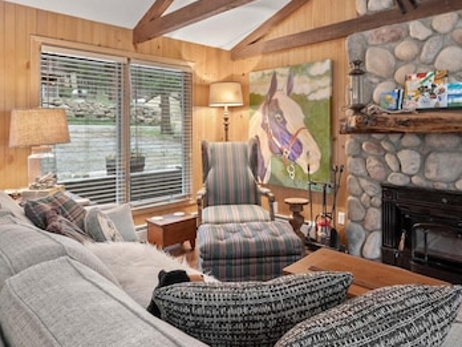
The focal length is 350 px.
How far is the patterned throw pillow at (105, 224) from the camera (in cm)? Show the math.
Endpoints: (89, 209), (121, 241)
Physical size ≈ 26.3 cm
Size in the image = √((121 - 89)² + (241 - 209)²) = 45 px
Distance = focal length · physical size / size in the image = 350 · 26.3 / 45 = 204.6 cm
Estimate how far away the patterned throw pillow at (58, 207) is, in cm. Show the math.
Endpoints: (23, 210), (86, 209)
Physical size ≈ 35.1 cm
Size in the image = √((86 - 23)² + (210 - 209)²) = 63 px
Distance = focal length · physical size / size in the image = 350 · 35.1 / 63 = 195.0 cm
